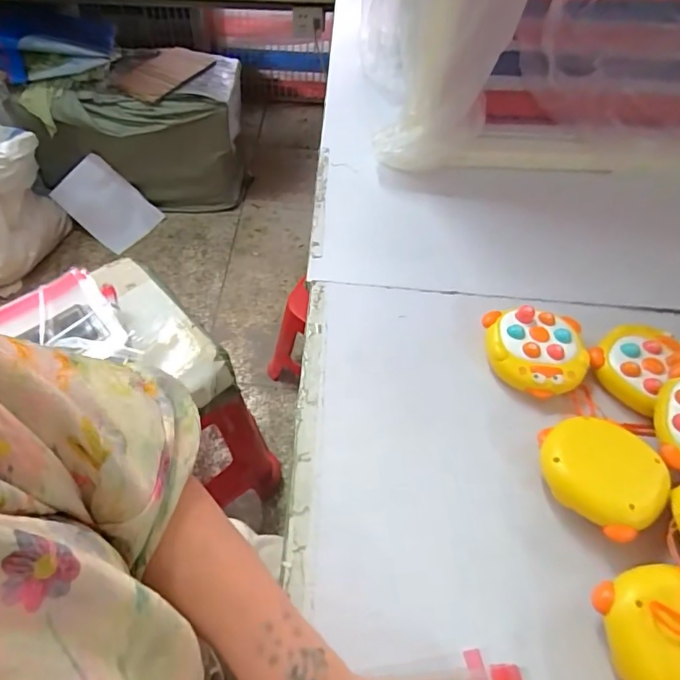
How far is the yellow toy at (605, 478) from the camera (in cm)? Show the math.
Edge pixels: (540, 431), (662, 514)
True size ≈ 11.4 cm
Size in the image = √((662 − 540)² + (514 − 431)²) = 148 px
Focal length ≈ 490 px
Depth = focal length × true size ÷ size in the image = 490 × 11.4 ÷ 148 = 37.7 cm
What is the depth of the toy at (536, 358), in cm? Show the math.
Edge pixels: (485, 352), (589, 352)
True size ≈ 9.4 cm
Size in the image = 589 − 485 = 104 px
Depth = focal length × true size ÷ size in the image = 490 × 9.4 ÷ 104 = 44.3 cm
